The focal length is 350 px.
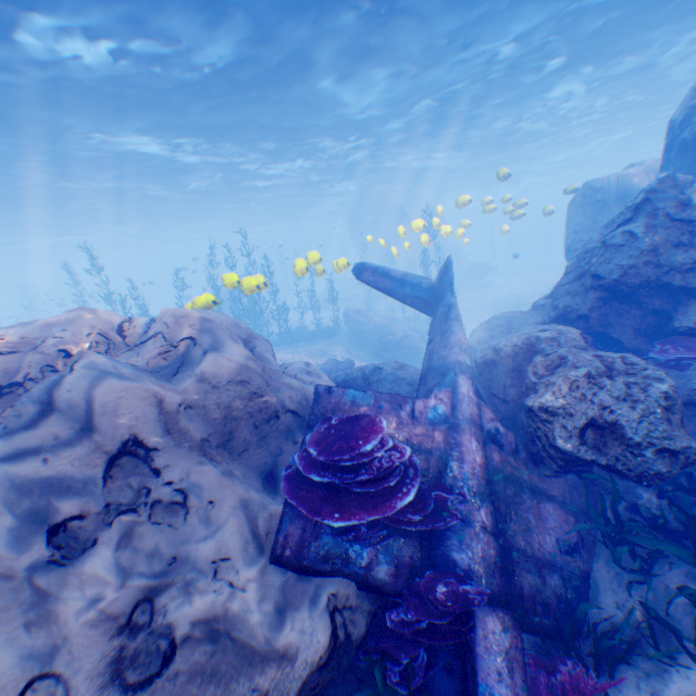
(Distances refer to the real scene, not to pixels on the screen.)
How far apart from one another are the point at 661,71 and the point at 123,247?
58.7 meters

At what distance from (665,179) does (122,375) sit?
10.4m

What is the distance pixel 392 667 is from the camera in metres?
3.68

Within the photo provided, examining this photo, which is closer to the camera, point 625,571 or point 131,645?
point 131,645

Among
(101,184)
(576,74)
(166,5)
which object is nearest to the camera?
(166,5)

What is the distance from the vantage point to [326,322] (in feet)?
107

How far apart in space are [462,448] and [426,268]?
20359mm

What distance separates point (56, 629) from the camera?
9.30 ft

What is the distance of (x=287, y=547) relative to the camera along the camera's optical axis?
13.6 ft

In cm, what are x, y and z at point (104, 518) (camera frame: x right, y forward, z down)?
(-257, 368, 180)

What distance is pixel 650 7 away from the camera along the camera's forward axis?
14.1 m

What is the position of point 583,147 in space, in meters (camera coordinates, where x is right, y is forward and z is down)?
(23.89, 35.31, -20.36)

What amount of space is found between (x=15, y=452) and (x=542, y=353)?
7080 millimetres

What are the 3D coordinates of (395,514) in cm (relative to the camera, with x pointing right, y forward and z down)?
(60, 440, 211)

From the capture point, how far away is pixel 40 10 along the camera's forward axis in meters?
9.76

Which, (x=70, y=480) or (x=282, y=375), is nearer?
(x=70, y=480)

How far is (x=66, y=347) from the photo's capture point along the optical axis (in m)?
5.89

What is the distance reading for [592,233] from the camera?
14180mm

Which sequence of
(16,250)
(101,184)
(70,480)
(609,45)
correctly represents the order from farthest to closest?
(16,250), (101,184), (609,45), (70,480)

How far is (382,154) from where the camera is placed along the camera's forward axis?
89.7 ft

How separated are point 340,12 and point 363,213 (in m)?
26.3

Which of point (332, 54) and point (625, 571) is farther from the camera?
point (332, 54)

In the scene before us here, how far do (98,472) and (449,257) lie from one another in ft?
32.1
